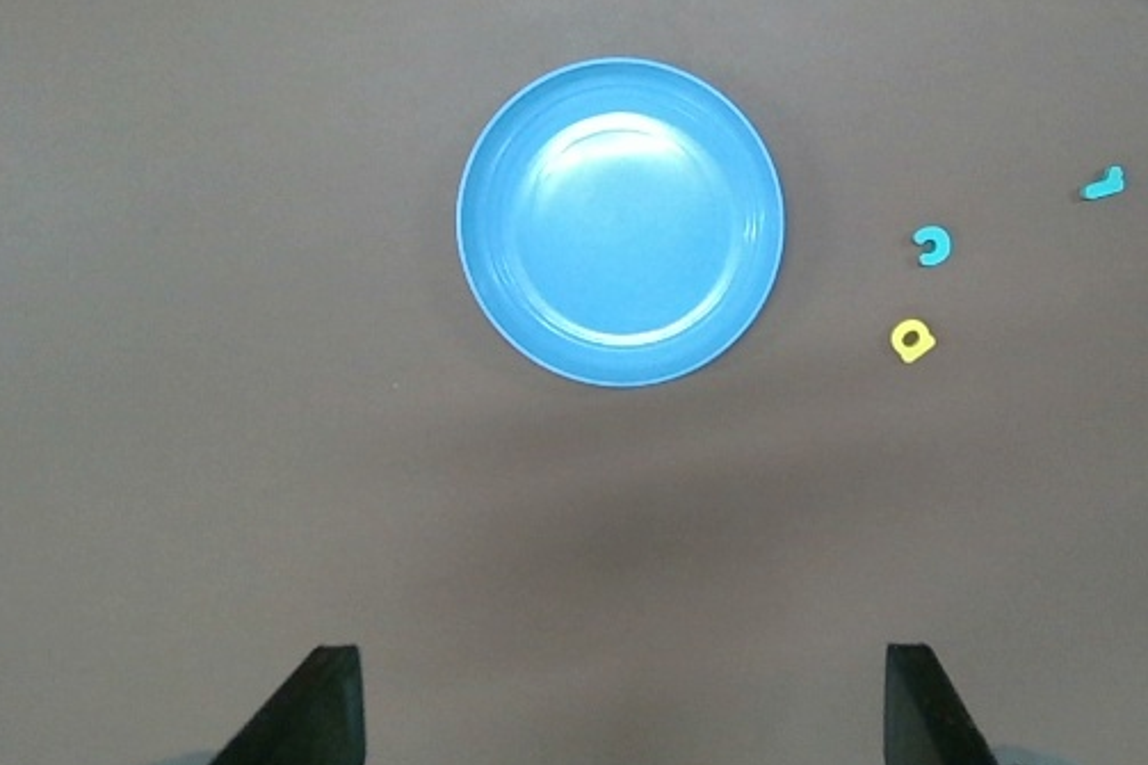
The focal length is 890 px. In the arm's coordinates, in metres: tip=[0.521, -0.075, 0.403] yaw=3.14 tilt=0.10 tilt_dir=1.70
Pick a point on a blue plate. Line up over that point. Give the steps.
Blue plate: pixel (621, 195)
Going straight down, the gripper lands at: (657, 308)
Error right in the picture ≈ -0.020 m
Error up in the picture ≈ 0.071 m
Picture right, in the arm's axes = (cos(yaw), sin(yaw)) = (cos(3.14), sin(3.14)) = (-1.000, 0.002)
Picture up, in the arm's axes = (-sin(yaw), cos(yaw)) = (-0.002, -1.000)
Move = error right · picture right + error up · picture up = -0.020 · (-1.000, 0.002) + 0.071 · (-0.002, -1.000) = (0.020, -0.071) m
New position = tip + move = (0.521, -0.075) + (0.020, -0.071) = (0.541, -0.146) m
Distance to move = √(0.020² + (-0.071)²) = 0.074 m
Lined up to begin with (within 0.02 m)? 0.074 ≥ 0.02, so no
